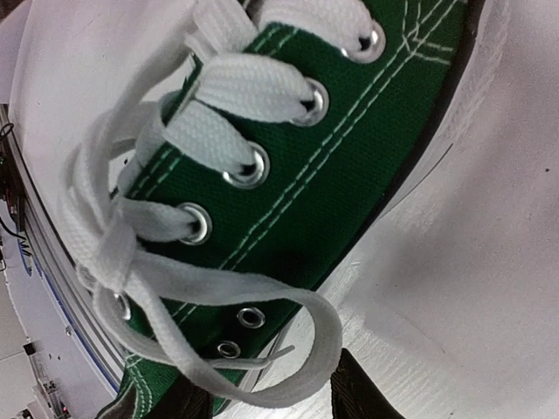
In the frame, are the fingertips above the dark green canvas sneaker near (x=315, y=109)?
Nope.
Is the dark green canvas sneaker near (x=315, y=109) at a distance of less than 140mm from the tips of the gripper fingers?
Yep.
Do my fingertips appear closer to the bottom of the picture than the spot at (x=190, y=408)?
Nope.
